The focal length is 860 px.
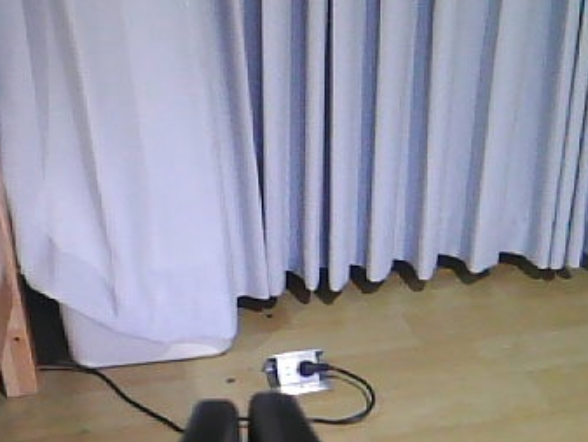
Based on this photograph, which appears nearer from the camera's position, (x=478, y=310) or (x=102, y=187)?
(x=102, y=187)

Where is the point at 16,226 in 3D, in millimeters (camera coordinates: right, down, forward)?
(-498, 10, 1528)

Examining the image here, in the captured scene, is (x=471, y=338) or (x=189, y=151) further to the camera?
(x=471, y=338)

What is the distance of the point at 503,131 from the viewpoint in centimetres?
183.8

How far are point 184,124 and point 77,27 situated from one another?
0.255m

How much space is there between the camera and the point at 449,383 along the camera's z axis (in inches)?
65.52

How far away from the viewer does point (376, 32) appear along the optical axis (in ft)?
5.619

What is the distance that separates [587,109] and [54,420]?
122.8cm

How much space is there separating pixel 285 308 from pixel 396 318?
0.799ft

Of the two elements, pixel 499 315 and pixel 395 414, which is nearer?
pixel 395 414

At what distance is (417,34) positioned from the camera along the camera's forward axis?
1.753 meters

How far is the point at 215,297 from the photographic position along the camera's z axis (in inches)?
65.78

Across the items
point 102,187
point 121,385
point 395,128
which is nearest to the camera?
point 102,187

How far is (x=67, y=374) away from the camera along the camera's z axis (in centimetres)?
169.7

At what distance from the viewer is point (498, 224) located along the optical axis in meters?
1.948

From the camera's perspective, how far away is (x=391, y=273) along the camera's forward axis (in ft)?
6.694

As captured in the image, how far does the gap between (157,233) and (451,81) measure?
66.3cm

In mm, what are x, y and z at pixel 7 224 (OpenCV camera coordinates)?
(-508, 6, 1511)

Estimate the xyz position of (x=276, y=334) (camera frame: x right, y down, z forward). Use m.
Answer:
(-0.036, 0.241, 1.823)

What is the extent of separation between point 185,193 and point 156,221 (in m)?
0.076

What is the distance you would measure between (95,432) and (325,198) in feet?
2.227

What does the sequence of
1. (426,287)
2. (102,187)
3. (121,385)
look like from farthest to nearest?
1. (426,287)
2. (121,385)
3. (102,187)

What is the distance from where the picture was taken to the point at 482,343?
1.787 meters
